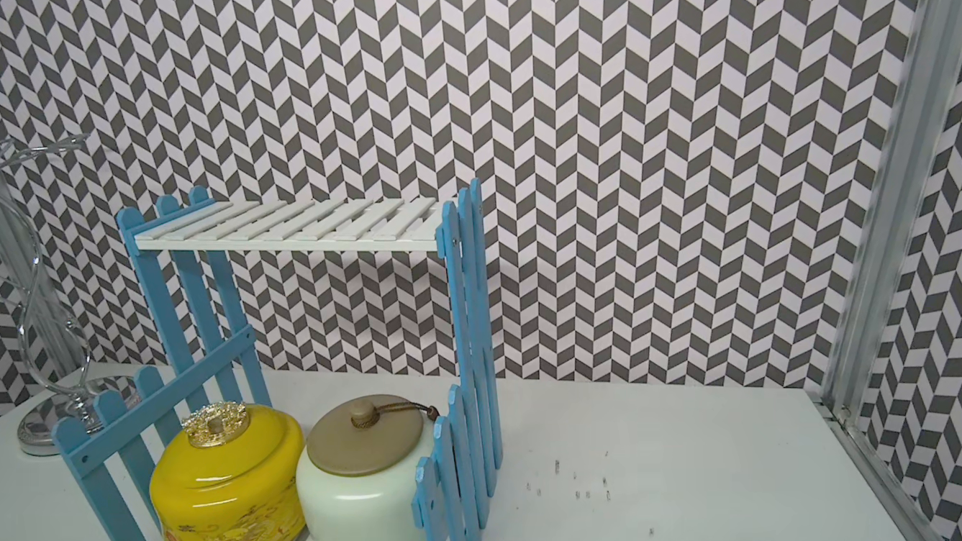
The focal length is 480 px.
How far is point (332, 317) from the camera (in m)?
0.70
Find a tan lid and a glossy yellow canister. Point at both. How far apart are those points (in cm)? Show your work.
Tan lid: pixel (365, 435), depth ≈ 39.5 cm
Glossy yellow canister: pixel (226, 504), depth ≈ 39.1 cm
Gap in the image plane ≈ 12.4 cm
Depth gap = 39.5 - 39.1 = 0.4 cm
Distance = √(gap in the image plane² + depth gap²) = √(12.4² + 0.4²) = 12.4 cm
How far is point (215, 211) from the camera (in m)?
0.45
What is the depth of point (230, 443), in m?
0.41
